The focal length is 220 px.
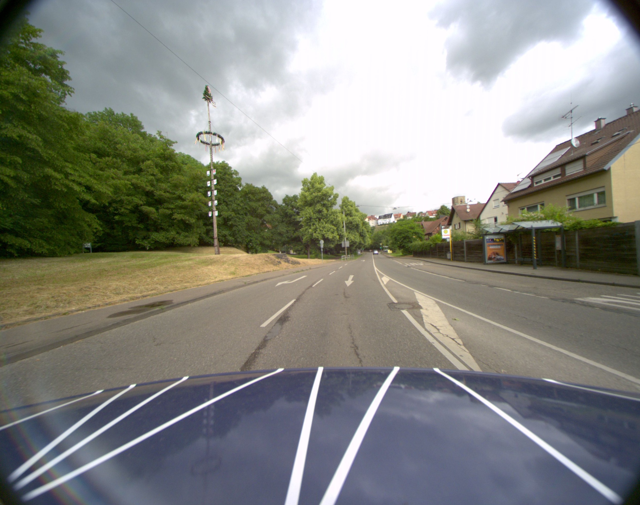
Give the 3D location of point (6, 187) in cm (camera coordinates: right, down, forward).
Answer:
(-1706, -367, 1218)

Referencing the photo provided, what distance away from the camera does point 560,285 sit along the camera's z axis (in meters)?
8.84

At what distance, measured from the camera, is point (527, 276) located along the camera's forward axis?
10.9m

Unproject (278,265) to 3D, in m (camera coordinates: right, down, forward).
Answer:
(-4.09, 0.99, 21.61)

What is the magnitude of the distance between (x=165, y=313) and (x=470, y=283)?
12590 mm

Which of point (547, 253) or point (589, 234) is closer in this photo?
point (589, 234)

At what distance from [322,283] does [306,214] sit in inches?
1060

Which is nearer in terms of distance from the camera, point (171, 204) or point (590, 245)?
point (590, 245)

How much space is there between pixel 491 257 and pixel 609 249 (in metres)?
6.98

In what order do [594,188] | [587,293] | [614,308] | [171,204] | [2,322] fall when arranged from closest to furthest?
1. [2,322]
2. [614,308]
3. [587,293]
4. [594,188]
5. [171,204]

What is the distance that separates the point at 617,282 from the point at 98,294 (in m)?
18.5

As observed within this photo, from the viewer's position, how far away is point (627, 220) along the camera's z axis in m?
16.5

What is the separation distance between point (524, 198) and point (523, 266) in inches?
554

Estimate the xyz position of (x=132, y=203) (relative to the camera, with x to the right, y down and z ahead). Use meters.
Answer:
(-21.55, -5.92, 25.61)

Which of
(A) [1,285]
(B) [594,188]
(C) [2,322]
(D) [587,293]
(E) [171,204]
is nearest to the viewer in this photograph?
(C) [2,322]

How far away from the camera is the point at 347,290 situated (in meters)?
9.86

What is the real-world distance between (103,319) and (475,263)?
912 inches

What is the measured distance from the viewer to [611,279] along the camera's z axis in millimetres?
8530

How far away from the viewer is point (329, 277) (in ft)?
50.2

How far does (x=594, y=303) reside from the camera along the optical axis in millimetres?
6241

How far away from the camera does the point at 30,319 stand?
5.55 meters

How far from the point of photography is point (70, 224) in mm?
18294

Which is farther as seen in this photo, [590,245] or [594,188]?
[594,188]
